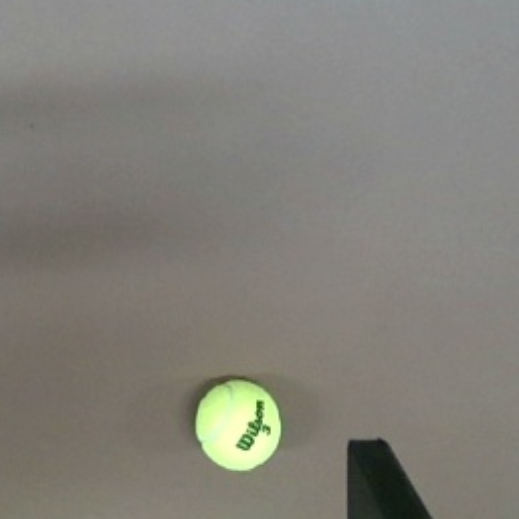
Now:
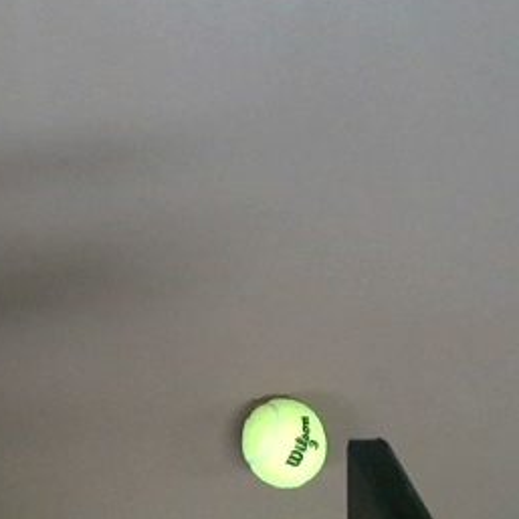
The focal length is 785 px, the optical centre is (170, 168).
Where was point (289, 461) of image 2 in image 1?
[240, 444]
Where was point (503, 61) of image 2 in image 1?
[495, 50]
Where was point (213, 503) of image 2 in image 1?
[166, 477]
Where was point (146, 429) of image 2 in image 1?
[102, 399]
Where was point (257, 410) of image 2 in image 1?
[213, 391]
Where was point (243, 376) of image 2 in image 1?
[203, 355]
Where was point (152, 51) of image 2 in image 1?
[126, 16]
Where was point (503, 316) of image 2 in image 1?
[475, 313]
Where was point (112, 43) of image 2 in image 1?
[85, 5]
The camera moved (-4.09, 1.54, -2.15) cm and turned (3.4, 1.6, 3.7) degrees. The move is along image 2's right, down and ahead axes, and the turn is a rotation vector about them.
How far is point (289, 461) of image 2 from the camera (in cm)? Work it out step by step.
Match in image 1: (240, 444)
Lens distortion: small
With the camera's turn undone = (240, 444) rotated by (-3.4, -1.6, -3.7) degrees = (239, 492)
Parallax in x = 239 - 289 = -50 px
Pixels from centre = 239 - 170 = 69 px
Depth = (focal length * move right - pixels from centre * move ahead) / parallax = (785 * (-4.09) - 69 * (-2.15)) / (-50) = (-3210.65 - (-148.35)) / (-50) = -3062.3 / (-50) = 61.2 cm
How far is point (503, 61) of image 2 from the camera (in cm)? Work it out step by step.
Match in image 1: (495, 50)
Lens distortion: small
With the camera's turn undone = (495, 50) rotated by (-3.4, -1.6, -3.7) degrees = (461, 79)
Parallax in x = 461 - 503 = -42 px
Pixels from centre = 461 - 170 = 291 px
Depth = (focal length * move right - pixels from centre * move ahead) / parallax = (785 * (-4.09) - 291 * (-2.15)) / (-42) = (-3210.65 - (-625.65)) / (-42) = -2585 / (-42) = 61.5 cm
